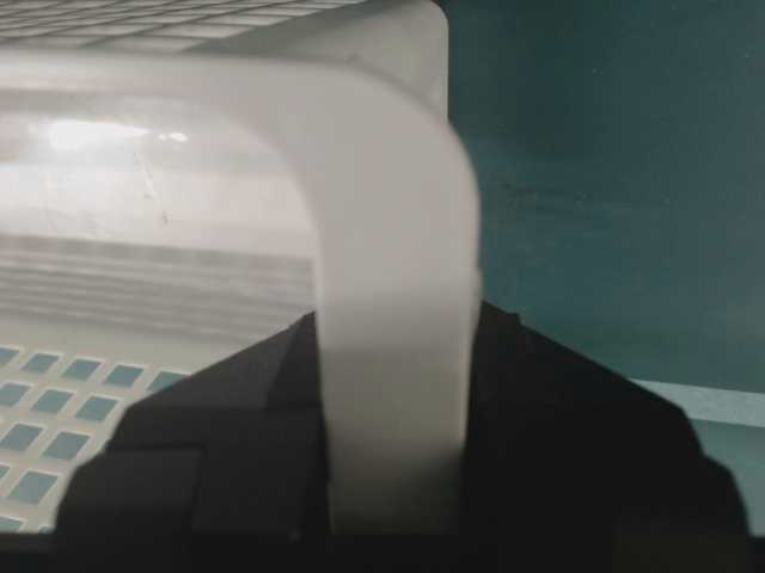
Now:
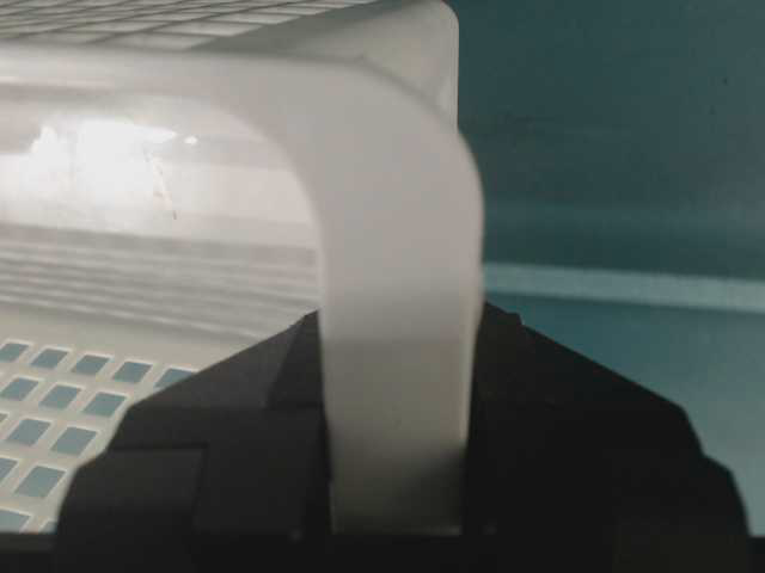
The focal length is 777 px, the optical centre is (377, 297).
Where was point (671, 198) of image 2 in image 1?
[684, 294]
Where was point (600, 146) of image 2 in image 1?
[596, 228]
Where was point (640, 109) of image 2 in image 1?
[646, 185]
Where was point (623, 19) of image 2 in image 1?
[626, 74]
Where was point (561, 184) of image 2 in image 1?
[546, 272]
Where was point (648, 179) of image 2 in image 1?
[656, 270]
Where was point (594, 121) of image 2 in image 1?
[588, 198]
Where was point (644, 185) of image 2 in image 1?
[651, 277]
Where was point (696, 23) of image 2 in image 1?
[721, 81]
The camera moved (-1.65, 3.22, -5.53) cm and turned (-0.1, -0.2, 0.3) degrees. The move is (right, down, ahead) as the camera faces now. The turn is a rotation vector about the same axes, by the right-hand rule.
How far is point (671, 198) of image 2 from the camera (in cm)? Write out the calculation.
Match in image 1: (684, 294)
Lens distortion: small
Corrected for the turn = (684, 294) rotated by (0.1, 0.2, -0.3) degrees = (687, 291)
Shift in y = 291 - 198 = 93 px
Pixels from centre = 291 - 297 = -6 px
Depth = (focal length * move down - pixels from centre * move ahead) / shift = (777 * 3.22 - (-6) * (-5.53)) / 93 = (2501.94 - 33.18) / 93 = 2468.76 / 93 = 26.5 cm
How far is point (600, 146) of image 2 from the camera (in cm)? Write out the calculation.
Match in image 1: (596, 228)
Lens distortion: small
Corrected for the turn = (596, 228) rotated by (0.1, 0.2, -0.3) degrees = (599, 225)
Shift in y = 225 - 146 = 79 px
Pixels from centre = 225 - 297 = -72 px
Depth = (focal length * move down - pixels from centre * move ahead) / shift = (777 * 3.22 - (-72) * (-5.53)) / 79 = (2501.94 - 398.16) / 79 = 2103.78 / 79 = 26.6 cm
